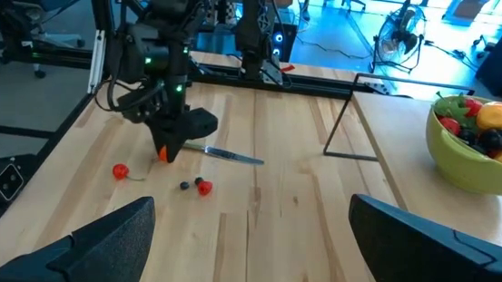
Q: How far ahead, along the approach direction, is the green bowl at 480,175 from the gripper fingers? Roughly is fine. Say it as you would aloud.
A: Eighteen centimetres
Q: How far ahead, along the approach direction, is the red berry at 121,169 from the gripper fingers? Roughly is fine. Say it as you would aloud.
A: Thirty-six centimetres
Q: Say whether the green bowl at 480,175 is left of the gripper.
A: No
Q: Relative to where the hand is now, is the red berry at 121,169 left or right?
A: Left
